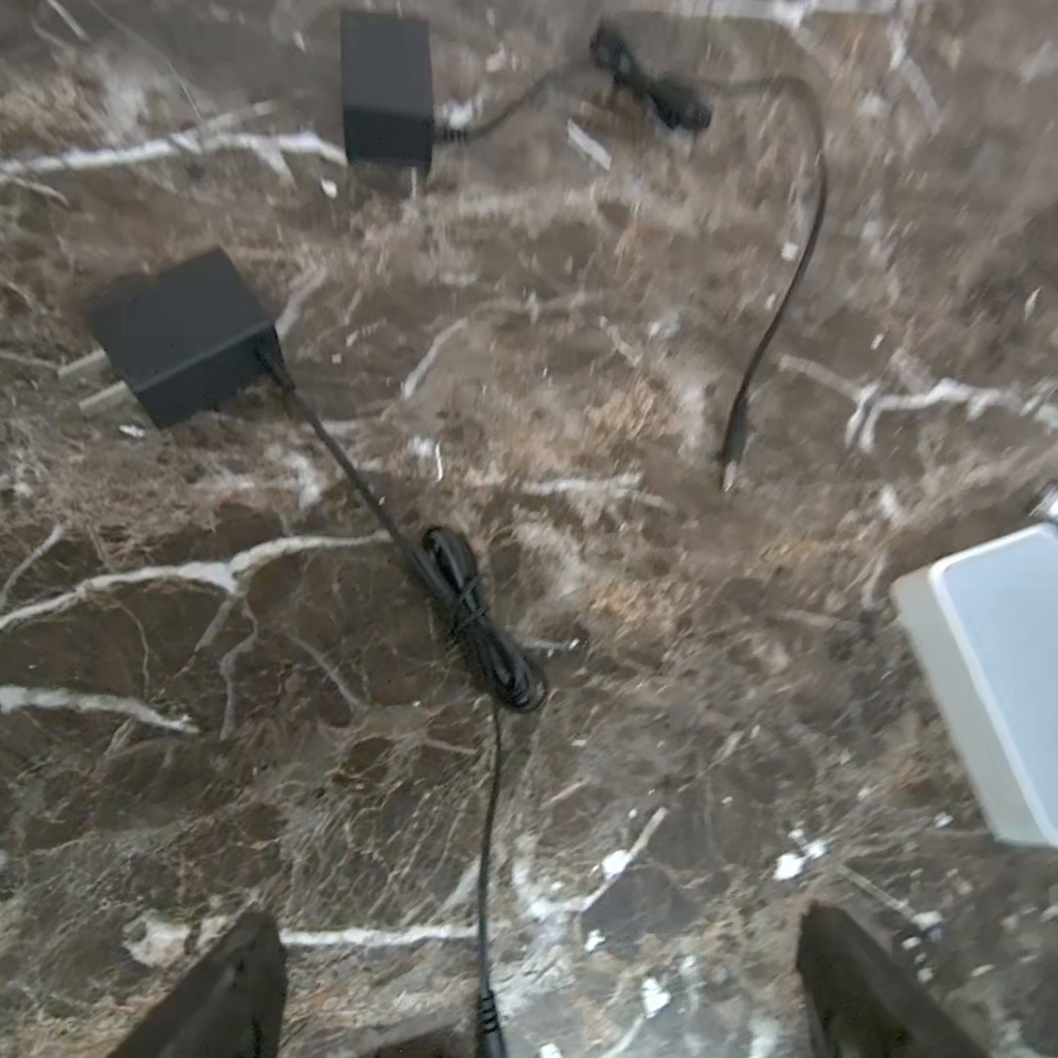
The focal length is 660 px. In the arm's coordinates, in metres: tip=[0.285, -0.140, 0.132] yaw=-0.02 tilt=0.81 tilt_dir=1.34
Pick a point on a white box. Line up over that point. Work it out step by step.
White box: at (1032, 682)
Going straight down, the gripper lands at: (448, 881)
Gap right in the picture ≈ 0.213 m
Gap up in the picture ≈ 0.061 m
Picture right, in the arm's axes = (cos(yaw), sin(yaw)) = (cos(-0.02), sin(-0.02)) = (1.000, -0.020)
Picture up, in the arm's axes = (-sin(yaw), cos(yaw)) = (0.020, 1.000)
Move = gap right · picture right + gap up · picture up = 0.213 · (1.000, -0.020) + 0.061 · (0.020, 1.000) = (0.214, 0.057) m
New position = tip + move = (0.285, -0.140) + (0.214, 0.057) = (0.499, -0.083) m
Distance to move = √(0.214² + 0.057²) = 0.221 m
Already lined up (within 0.02 m)? 0.221 ≥ 0.02, so no
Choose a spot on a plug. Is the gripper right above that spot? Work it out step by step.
Plug: at (490, 1048)
Going straight down, the gripper lands at: (448, 881)
Gap right in the picture ≈ 0.014 m
Gap up in the picture ≈ -0.042 m
Picture right, in the arm's axes = (cos(yaw), sin(yaw)) = (cos(-0.02), sin(-0.02)) = (1.000, -0.020)
Picture up, in the arm's axes = (-sin(yaw), cos(yaw)) = (0.020, 1.000)
Move = gap right · picture right + gap up · picture up = 0.014 · (1.000, -0.020) + (-0.042) · (0.020, 1.000) = (0.013, -0.042) m
New position = tip + move = (0.285, -0.140) + (0.013, -0.042) = (0.298, -0.182) m
Distance to move = √(0.013² + (-0.042)²) = 0.044 m
Lined up (within 0.02 m)? 0.044 ≥ 0.02, so no
